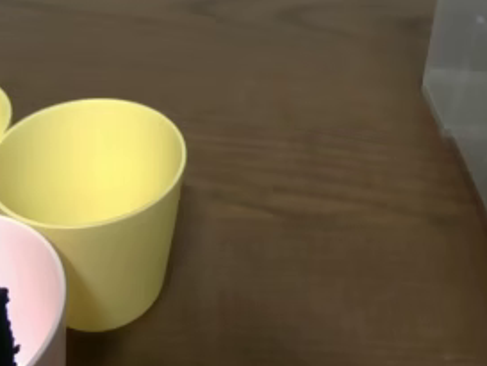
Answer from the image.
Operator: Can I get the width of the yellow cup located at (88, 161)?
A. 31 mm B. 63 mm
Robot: B.
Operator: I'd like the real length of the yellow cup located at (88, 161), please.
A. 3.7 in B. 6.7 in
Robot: A.
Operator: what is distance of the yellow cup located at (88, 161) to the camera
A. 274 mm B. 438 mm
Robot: A.
